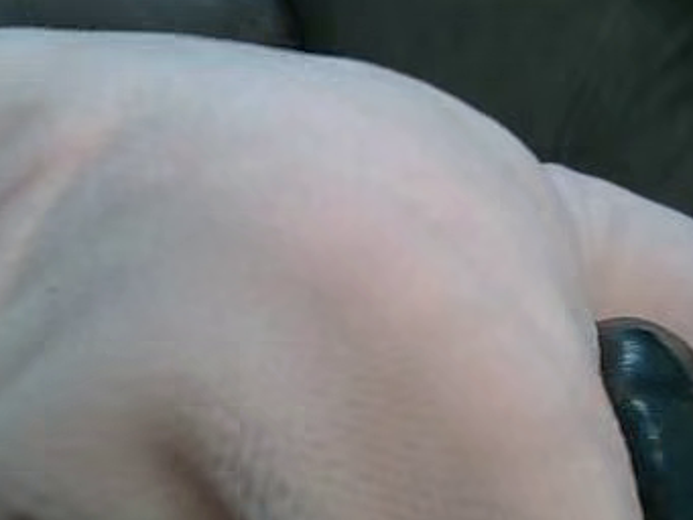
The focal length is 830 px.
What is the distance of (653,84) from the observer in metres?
0.48

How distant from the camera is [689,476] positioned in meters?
0.06

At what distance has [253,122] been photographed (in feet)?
0.24

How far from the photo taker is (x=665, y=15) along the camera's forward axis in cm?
47.5

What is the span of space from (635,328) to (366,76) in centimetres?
4.0

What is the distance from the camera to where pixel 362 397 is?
0.06 metres

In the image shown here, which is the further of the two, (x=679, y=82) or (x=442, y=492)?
(x=679, y=82)

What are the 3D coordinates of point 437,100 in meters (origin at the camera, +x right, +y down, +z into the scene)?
(0.010, -0.017, 0.087)

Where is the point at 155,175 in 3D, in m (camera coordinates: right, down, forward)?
(-0.016, -0.007, 0.072)

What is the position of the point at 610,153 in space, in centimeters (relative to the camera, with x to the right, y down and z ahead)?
(16.1, -6.6, 48.9)

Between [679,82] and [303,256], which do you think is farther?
[679,82]

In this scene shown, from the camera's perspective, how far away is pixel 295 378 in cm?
5.6

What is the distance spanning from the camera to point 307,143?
0.07 metres

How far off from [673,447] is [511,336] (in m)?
0.02

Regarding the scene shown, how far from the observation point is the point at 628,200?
11.9cm

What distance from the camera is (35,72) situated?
0.10m

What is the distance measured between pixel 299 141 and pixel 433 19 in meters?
0.49

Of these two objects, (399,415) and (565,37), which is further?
(565,37)

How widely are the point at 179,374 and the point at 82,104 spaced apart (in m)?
0.04
